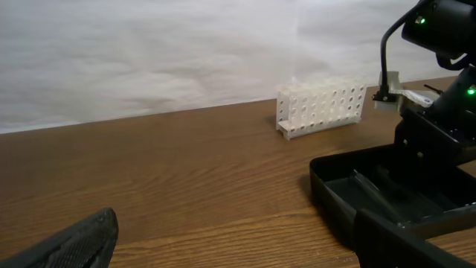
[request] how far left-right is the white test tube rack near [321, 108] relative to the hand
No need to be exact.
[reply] From here, 15 centimeters to the right.
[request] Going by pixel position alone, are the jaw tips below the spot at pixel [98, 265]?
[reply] No.
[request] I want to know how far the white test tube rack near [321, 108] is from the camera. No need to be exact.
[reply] Around 48 centimeters.
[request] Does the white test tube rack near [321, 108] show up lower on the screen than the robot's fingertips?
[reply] No.
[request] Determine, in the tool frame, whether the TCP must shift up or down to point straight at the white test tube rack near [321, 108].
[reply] Move the gripper down.
